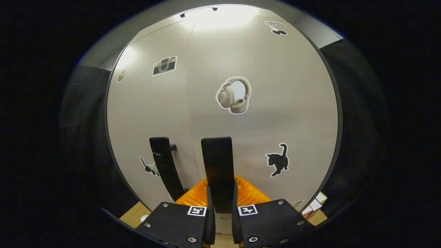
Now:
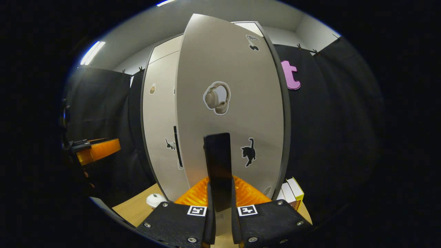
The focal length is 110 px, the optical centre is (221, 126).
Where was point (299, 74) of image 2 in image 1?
hidden
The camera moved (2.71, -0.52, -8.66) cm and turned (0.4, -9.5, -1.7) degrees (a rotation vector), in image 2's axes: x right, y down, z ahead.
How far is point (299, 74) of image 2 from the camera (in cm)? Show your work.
In image 1: hidden, so can't triangulate
Depth: about 53.5 cm
